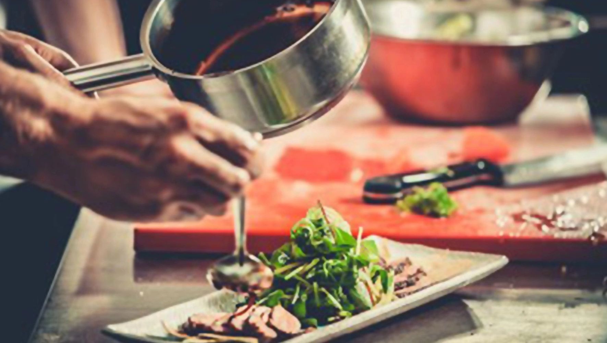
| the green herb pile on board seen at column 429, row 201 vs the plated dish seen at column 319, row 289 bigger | The plated dish |
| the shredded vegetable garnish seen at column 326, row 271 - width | 9 cm |
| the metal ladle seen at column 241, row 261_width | 4 cm |
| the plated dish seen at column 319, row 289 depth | 94 cm |
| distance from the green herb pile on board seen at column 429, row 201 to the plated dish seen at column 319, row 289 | 23 cm |
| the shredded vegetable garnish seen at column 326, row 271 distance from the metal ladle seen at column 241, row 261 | 9 cm |
